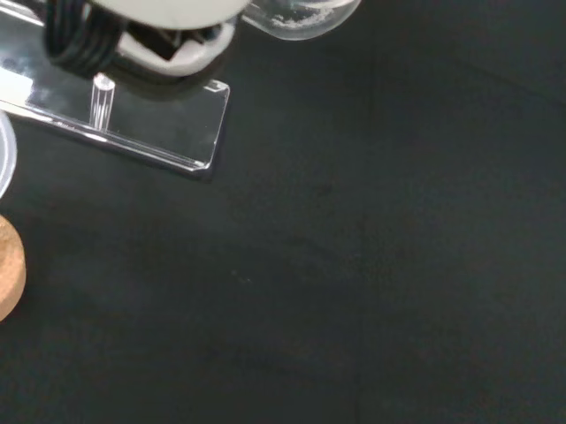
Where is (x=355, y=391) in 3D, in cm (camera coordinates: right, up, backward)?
(5.2, -13.5, -40.8)

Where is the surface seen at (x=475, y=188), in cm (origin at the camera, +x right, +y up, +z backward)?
(19.5, 2.5, -55.9)

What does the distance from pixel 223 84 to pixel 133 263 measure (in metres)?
0.200

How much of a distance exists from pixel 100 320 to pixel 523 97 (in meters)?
0.553

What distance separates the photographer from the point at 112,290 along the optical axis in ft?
1.253

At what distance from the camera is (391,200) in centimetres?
51.1

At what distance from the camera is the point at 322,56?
0.574 meters

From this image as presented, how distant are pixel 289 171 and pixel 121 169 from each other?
0.475 feet

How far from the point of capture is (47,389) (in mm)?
340

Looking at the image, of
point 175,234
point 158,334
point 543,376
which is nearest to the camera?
point 158,334

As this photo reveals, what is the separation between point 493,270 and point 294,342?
21.9 cm

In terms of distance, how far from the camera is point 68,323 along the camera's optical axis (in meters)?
0.362

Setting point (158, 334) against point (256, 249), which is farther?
point (256, 249)

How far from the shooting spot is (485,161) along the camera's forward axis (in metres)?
0.585

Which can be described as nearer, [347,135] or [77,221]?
[77,221]

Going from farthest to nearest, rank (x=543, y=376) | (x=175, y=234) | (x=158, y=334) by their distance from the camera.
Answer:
1. (x=543, y=376)
2. (x=175, y=234)
3. (x=158, y=334)

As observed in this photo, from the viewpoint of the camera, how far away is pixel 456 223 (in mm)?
525

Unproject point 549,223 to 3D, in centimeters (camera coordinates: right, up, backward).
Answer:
(27.8, -1.2, -57.3)

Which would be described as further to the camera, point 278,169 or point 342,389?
point 278,169

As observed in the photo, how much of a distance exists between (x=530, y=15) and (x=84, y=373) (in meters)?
0.737

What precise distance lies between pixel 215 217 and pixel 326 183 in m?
0.115

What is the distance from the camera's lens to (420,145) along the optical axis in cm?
56.2

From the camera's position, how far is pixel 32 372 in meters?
0.341
